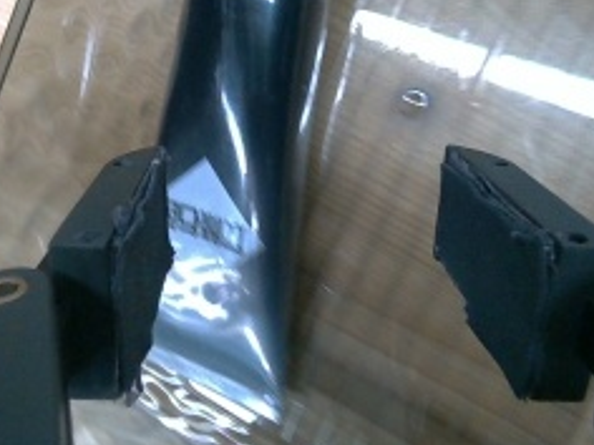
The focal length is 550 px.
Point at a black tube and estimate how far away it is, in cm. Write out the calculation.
Pixel: (255, 21)
Edges: (162, 143), (302, 159)
Span in pixels = √((302 − 162)² + (159 − 143)²) = 141 px
Physical span ≈ 3.9 cm
Depth = focal length × physical span ÷ span in pixels = 550 × 3.9 ÷ 141 = 15.2 cm
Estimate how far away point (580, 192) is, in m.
0.146
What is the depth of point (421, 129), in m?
0.160
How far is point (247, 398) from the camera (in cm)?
16.5
